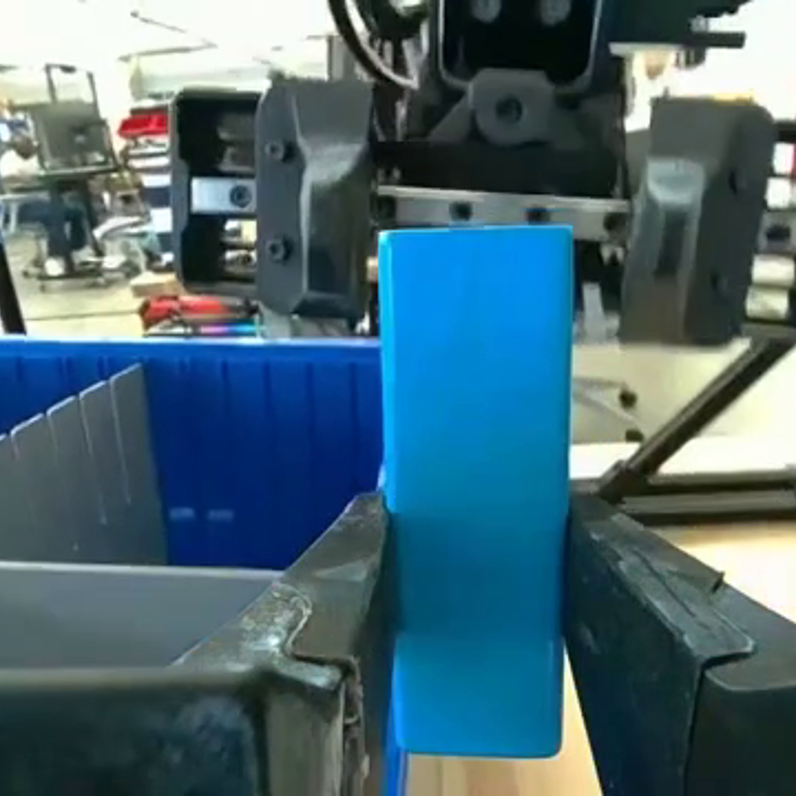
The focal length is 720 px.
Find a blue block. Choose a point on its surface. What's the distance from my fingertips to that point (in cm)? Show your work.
Where the fingertips would meet: pixel (485, 529), depth ≈ 11.0 cm
Blue block: pixel (474, 284), depth ≈ 9.3 cm
Ahead = object depth - fingertip depth = 9.3 - 11.0 = -1.7 cm
Right of the fingertips ≈ -0.3 cm
Down from the fingertips ≈ -3.5 cm
Straight-line distance = √(ahead² + right² + down²) = √((-1.7)² + (-0.3)² + (-3.5)²) = 3.9 cm
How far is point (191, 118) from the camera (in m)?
0.20
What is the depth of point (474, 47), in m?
0.20
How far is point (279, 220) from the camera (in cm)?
17.9
